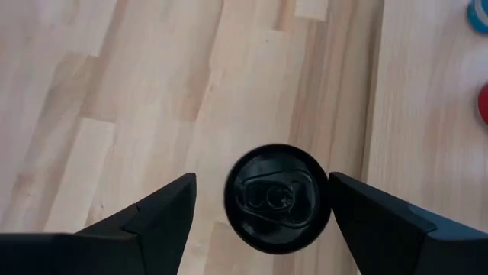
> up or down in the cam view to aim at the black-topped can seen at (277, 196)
down
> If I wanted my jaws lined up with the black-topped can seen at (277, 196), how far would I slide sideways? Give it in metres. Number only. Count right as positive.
+0.006
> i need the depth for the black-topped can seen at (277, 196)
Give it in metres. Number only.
0.116
